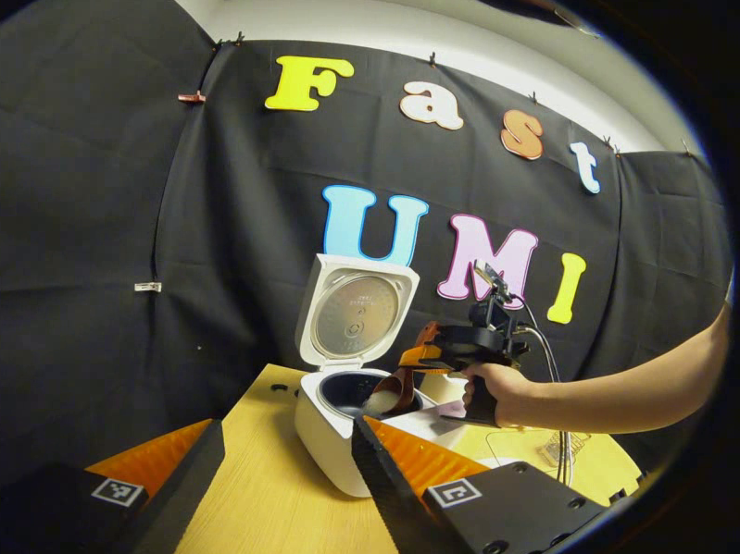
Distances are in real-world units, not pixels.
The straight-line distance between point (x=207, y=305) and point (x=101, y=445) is 0.671 meters.
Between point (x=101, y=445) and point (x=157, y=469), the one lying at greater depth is point (x=101, y=445).
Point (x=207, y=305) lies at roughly 0.850 meters from the camera.
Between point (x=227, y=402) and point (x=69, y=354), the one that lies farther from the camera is point (x=227, y=402).
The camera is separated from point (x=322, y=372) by 0.581 meters.
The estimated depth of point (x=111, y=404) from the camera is 0.557 meters.
